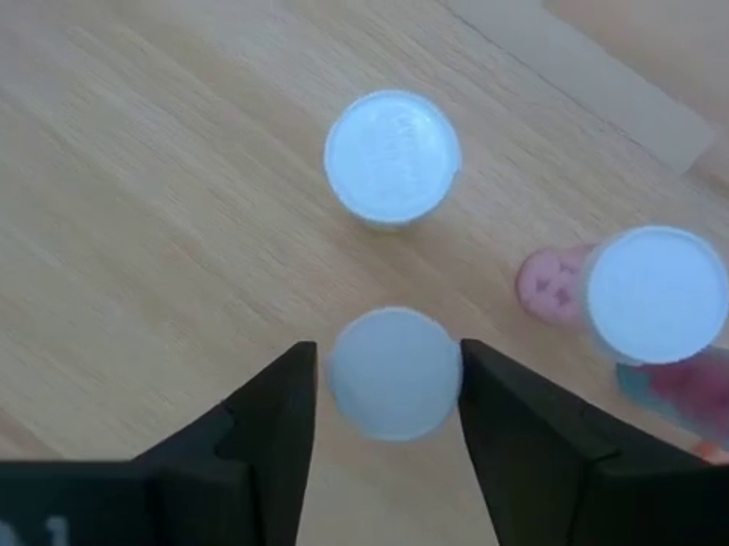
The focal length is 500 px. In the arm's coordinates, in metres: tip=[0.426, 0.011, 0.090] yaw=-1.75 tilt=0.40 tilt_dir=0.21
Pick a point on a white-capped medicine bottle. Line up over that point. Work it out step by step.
White-capped medicine bottle: at (393, 372)
Going straight down, the gripper lands at: (387, 361)
Offset right in the picture ≈ 0.002 m
Offset up in the picture ≈ 0.000 m
Picture right, in the arm's axes = (cos(yaw), sin(yaw)) = (cos(-1.75), sin(-1.75)) = (-0.178, -0.984)
Picture up, in the arm's axes = (-sin(yaw), cos(yaw)) = (0.984, -0.178)
Move = offset right × picture right + offset up × picture up = 0.002 × (-0.178, -0.984) + 0.000 × (0.984, -0.178) = (0.000, -0.002) m
Target = tip + move = (0.426, 0.011) + (0.000, -0.002) = (0.426, 0.009) m
Distance to move = √(0.000² + (-0.002)²) = 0.002 m
Lined up before moving (within 0.02 m)? 0.002 < 0.02, so yes
